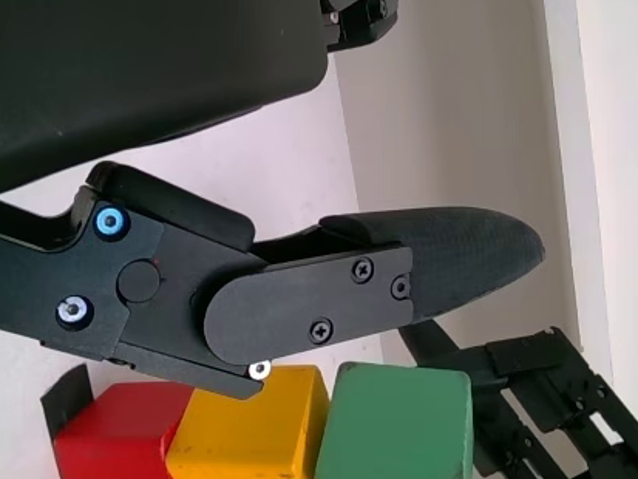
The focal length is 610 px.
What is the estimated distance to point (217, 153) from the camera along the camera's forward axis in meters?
0.329

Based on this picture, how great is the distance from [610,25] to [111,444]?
0.468 metres

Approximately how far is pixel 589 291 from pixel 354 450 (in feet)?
1.339

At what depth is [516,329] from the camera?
572mm

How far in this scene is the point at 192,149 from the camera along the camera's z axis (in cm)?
30.5

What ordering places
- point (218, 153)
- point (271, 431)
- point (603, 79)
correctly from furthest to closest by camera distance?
point (603, 79), point (218, 153), point (271, 431)

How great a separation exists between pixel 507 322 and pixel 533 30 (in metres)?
0.256

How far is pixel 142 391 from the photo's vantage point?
0.206 m

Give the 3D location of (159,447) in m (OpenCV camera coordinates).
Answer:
(-0.046, 0.060, 0.175)

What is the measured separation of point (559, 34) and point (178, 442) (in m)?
0.437

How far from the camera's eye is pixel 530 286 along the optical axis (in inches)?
21.91

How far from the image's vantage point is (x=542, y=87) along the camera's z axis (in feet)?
1.651

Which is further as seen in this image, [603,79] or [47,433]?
[603,79]

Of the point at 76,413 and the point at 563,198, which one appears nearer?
the point at 76,413

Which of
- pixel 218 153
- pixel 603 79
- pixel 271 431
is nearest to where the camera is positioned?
pixel 271 431

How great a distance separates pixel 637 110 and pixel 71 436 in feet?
1.542

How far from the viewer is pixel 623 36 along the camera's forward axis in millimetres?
474

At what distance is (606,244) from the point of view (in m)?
0.519

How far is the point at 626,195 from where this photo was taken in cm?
50.5

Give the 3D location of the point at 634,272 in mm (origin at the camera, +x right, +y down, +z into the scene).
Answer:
(259, 27, 519)

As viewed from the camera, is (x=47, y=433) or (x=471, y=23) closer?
(x=47, y=433)

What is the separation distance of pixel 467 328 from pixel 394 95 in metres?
0.228

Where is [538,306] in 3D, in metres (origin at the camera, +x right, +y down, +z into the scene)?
(0.195, 0.060, 0.559)
